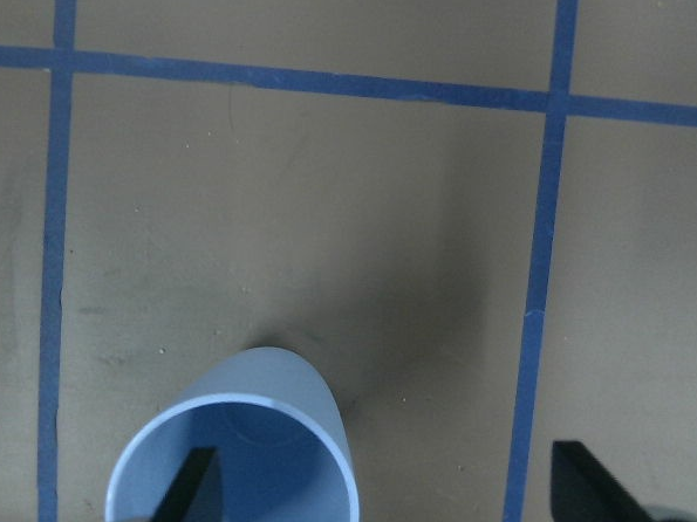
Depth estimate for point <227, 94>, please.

The depth is 25.8cm.

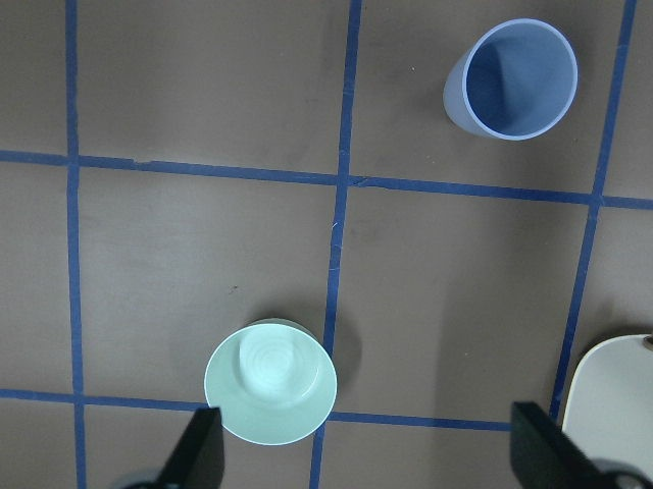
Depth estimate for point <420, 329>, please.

The depth is 46.6cm.

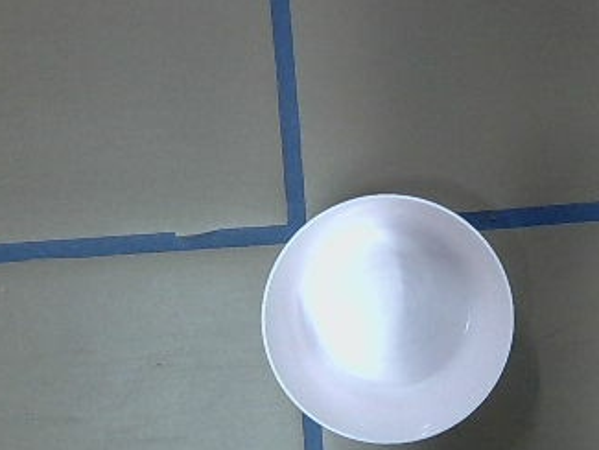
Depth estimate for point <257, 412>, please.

The depth is 45.8cm.

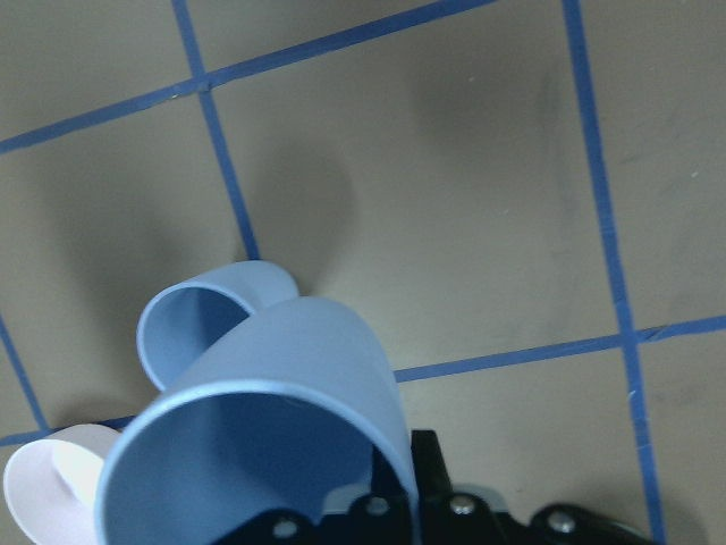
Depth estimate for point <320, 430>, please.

The depth is 20.0cm.

